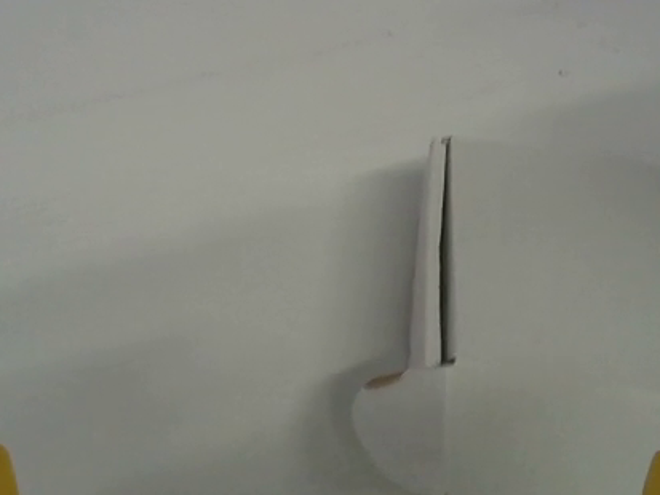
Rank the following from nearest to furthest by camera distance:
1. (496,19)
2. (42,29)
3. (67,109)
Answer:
(67,109) → (42,29) → (496,19)

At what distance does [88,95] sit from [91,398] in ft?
0.543

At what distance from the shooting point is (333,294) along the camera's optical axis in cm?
24.9

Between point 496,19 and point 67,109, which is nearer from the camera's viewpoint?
point 67,109

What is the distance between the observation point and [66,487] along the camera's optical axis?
0.196 m

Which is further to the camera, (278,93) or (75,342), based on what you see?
(278,93)

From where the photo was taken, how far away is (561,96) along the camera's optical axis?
33.8 cm

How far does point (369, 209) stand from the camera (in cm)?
27.8

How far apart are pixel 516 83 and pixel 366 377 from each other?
0.652 feet

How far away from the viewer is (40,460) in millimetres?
200

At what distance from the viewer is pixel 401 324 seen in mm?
243

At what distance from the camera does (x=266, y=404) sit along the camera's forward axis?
0.717 feet

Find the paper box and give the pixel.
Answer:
(611, 326)

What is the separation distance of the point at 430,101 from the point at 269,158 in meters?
0.095

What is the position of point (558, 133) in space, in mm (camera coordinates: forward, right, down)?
(319, 116, -58)

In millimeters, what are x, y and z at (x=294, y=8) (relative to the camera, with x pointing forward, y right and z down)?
(371, -21, -142)

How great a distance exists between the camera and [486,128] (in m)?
0.318

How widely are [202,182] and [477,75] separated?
6.51 inches
